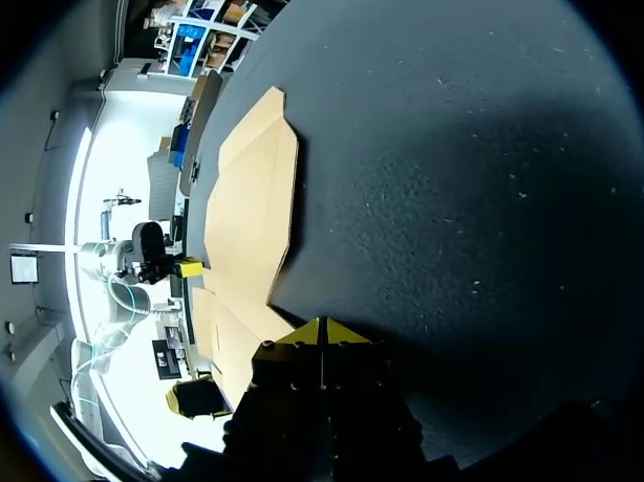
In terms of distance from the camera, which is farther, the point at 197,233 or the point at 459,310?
the point at 197,233

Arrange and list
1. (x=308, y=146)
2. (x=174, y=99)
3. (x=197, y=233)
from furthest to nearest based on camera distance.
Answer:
(x=174, y=99)
(x=197, y=233)
(x=308, y=146)

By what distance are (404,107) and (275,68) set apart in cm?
18.1

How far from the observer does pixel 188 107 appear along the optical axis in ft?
7.810

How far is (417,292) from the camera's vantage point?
0.065 m

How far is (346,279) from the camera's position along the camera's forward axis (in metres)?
0.091

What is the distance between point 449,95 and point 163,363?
360.6 cm

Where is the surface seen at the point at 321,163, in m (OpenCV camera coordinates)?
(0.000, -0.039, 0.106)

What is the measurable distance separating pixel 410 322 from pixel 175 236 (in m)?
1.480

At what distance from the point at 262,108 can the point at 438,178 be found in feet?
0.595

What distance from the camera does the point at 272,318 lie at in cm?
14.1

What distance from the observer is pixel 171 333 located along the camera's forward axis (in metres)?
2.381

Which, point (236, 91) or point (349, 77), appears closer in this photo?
point (349, 77)

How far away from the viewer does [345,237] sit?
9.2cm

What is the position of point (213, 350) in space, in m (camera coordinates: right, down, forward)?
(-0.184, 0.184, 0.308)

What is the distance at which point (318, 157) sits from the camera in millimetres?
109

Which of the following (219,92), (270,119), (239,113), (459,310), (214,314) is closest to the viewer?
(459,310)

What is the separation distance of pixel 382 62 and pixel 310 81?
0.201 ft

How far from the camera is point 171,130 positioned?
2.450 m

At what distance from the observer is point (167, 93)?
84.13 inches

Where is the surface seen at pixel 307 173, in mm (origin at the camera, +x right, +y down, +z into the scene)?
(-8, -36, 115)

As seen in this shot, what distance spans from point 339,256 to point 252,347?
0.138 m

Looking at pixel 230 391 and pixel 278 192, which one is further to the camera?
pixel 230 391
